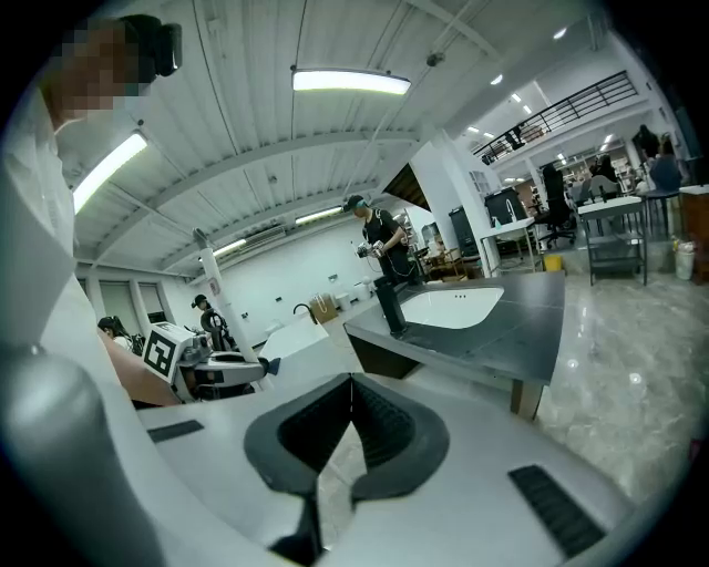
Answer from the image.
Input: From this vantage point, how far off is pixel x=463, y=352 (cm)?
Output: 29 cm
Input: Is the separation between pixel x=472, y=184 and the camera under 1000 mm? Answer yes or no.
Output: No
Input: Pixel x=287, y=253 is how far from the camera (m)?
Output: 4.19 m
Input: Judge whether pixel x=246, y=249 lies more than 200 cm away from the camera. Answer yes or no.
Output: Yes
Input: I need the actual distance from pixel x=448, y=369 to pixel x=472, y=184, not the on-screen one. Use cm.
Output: 294 cm
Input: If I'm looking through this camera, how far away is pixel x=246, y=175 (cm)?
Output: 190 cm
